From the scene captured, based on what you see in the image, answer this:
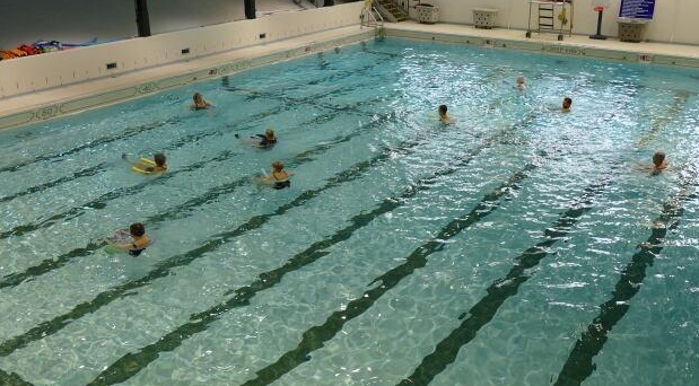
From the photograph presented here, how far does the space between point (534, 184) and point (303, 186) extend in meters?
2.83

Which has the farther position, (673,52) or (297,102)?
(673,52)

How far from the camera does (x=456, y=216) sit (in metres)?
7.20

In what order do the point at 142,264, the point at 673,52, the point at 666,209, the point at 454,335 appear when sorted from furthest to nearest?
the point at 673,52 → the point at 666,209 → the point at 142,264 → the point at 454,335

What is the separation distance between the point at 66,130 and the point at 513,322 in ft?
24.9

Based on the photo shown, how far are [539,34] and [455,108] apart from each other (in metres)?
6.84

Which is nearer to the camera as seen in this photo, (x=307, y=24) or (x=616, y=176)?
(x=616, y=176)

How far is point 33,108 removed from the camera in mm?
10084

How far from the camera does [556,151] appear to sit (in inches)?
361

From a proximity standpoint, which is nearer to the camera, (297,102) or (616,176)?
(616,176)

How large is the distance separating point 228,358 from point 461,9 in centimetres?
1595

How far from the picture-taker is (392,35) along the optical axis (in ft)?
59.1

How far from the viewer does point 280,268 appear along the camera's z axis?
6080 millimetres

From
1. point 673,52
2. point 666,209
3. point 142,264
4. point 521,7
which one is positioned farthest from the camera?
point 521,7

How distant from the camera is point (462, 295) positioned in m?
5.66

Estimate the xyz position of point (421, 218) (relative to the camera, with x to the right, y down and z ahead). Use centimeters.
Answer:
(79, 28, 713)

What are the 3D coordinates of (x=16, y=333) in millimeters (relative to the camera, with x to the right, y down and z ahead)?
(-2610, 1101, 5011)

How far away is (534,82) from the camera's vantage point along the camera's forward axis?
13132mm

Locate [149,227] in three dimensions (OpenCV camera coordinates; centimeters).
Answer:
(-211, 36, 681)

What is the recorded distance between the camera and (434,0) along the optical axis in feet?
62.9

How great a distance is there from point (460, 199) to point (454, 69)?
287 inches

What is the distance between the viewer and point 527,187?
7941 millimetres

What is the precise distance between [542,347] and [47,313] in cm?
397
